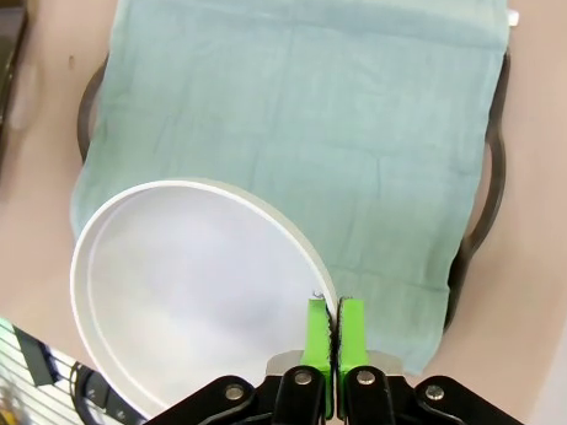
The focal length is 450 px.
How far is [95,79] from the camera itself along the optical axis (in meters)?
0.433

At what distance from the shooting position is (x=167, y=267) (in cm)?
18.5

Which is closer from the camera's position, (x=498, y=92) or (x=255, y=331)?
(x=255, y=331)

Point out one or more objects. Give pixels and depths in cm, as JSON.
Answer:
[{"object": "dark tray", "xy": [496, 176], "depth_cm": 33.4}, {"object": "teal mat", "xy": [313, 89], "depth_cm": 39.8}, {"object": "white bowl", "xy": [190, 286], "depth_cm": 18.7}, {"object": "tabletop", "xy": [559, 89], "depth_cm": 34.5}]

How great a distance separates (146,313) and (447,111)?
0.983 feet

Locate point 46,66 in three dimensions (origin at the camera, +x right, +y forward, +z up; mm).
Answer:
(-305, 492, 181)

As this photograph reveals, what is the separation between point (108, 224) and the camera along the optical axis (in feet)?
0.588

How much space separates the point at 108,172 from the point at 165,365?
0.304 meters

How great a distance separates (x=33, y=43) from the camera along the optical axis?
0.498 meters

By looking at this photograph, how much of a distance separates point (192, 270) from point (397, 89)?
0.273m

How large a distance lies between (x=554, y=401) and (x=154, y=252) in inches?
58.32

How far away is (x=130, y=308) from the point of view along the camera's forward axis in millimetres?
192

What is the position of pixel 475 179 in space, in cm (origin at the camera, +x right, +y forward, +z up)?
(16.5, 36.0, 2.8)

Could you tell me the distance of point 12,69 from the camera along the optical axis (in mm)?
499

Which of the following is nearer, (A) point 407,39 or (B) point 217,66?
(A) point 407,39

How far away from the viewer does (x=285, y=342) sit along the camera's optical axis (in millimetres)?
177

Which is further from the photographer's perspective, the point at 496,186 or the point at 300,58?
the point at 300,58

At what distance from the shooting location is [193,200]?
0.170m
